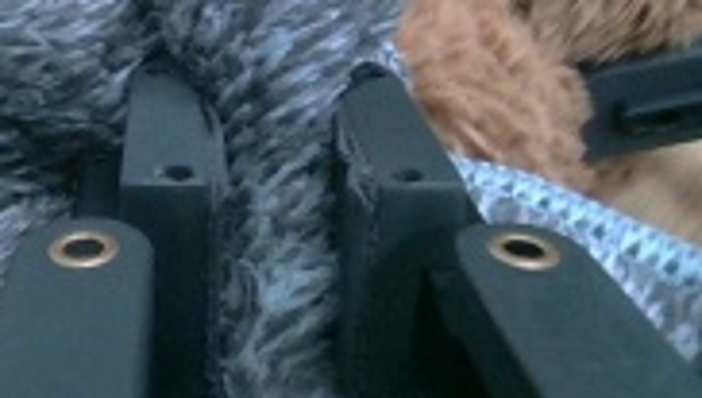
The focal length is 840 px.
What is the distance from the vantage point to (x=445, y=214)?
8.6 centimetres

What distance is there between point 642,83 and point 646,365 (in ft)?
0.521

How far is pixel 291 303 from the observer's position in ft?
0.308

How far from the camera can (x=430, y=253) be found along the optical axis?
87mm

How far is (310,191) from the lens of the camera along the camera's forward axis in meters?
0.099

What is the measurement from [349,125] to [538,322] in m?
0.034

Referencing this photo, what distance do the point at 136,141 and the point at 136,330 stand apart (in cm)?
2.8

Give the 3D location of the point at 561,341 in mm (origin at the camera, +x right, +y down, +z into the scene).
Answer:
(16, 11, 69)

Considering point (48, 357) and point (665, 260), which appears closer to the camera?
point (48, 357)

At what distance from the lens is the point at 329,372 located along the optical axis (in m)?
0.092

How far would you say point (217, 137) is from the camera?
0.314 feet

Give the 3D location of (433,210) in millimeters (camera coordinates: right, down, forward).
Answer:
(8, 1, 85)

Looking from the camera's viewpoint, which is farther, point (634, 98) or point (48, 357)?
point (634, 98)

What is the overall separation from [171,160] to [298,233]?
0.063 ft

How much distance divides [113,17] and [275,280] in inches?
1.57

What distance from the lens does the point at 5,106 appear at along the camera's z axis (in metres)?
0.101

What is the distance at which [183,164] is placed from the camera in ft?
0.276

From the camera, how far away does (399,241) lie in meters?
0.085

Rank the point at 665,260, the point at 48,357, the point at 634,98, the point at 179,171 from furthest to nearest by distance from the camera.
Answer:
the point at 634,98, the point at 665,260, the point at 179,171, the point at 48,357

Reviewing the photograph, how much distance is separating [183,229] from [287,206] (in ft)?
0.060

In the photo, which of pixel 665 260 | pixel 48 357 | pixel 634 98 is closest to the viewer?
pixel 48 357

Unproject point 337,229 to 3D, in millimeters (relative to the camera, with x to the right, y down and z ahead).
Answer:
(-2, 3, 95)
